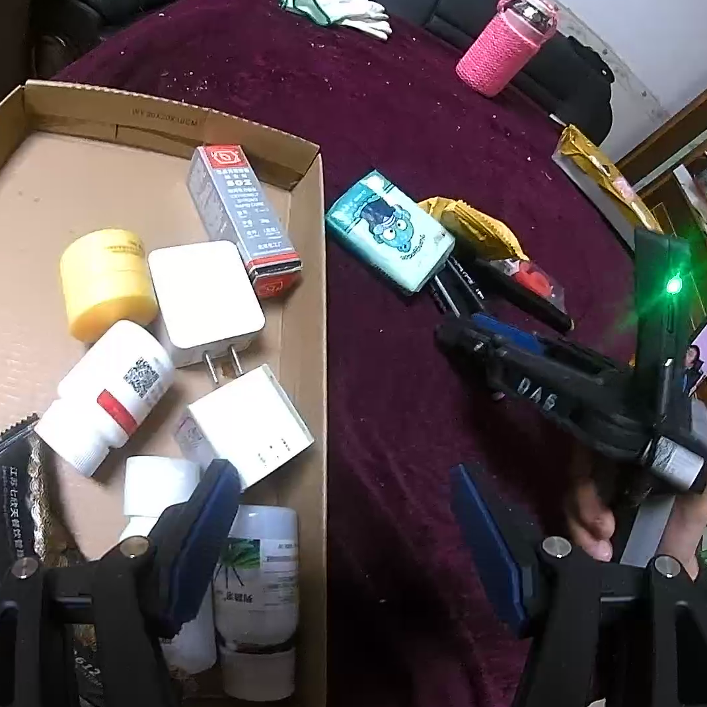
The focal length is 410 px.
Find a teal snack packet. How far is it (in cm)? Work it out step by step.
Pixel: (373, 220)
Opposite edges: (344, 193), (435, 271)
Span in pixels = √((435 - 344)² + (271 - 193)²) = 120 px
Real span ≈ 7.7 cm
Depth = focal length · real span / span in pixels = 410 · 7.7 / 120 = 26.3 cm
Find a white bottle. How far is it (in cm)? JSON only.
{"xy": [256, 581], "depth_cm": 12.5}
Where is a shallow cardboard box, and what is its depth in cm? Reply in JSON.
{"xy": [119, 166], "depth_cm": 19.5}
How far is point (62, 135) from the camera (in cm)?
18.2
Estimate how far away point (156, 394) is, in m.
0.14
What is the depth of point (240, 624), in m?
0.12
